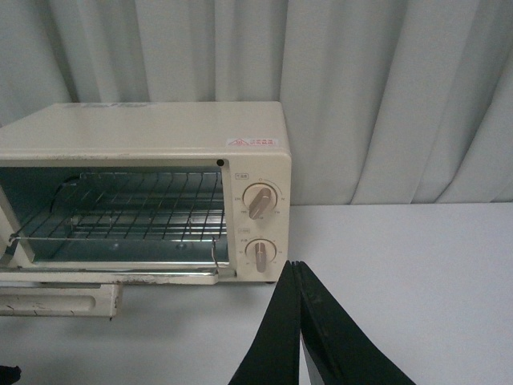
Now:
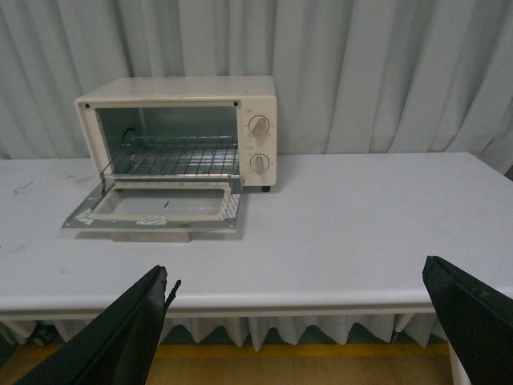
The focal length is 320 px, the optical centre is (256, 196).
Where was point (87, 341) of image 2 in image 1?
on the gripper
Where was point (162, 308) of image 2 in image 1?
on the gripper
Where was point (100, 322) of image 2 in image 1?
on the gripper
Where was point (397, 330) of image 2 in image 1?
hidden
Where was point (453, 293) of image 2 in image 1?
on the gripper
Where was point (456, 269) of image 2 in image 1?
on the gripper
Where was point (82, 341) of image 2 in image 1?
on the gripper
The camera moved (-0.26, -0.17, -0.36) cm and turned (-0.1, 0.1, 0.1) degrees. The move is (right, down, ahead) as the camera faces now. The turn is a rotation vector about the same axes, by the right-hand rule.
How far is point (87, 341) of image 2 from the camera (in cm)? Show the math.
Match in image 1: it moves with the camera, so can't triangulate
Depth ≈ 6.9 cm
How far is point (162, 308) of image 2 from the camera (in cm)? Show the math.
Match in image 1: it moves with the camera, so can't triangulate
Depth ≈ 9.7 cm
